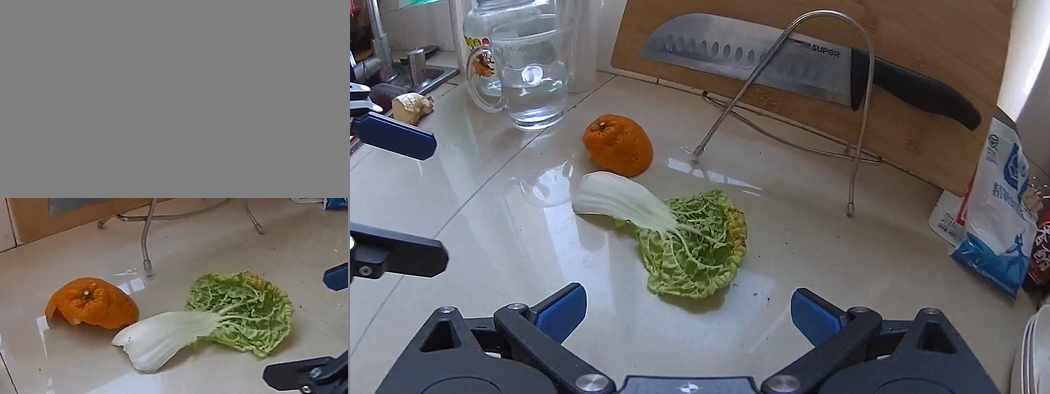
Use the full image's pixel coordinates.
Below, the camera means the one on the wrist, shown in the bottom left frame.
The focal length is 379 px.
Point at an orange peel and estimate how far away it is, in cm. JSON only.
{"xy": [93, 303], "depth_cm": 26.9}
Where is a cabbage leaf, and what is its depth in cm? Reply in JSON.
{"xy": [223, 310], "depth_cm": 29.2}
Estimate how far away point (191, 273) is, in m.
0.344
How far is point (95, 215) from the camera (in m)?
0.304
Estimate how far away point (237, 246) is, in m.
0.380
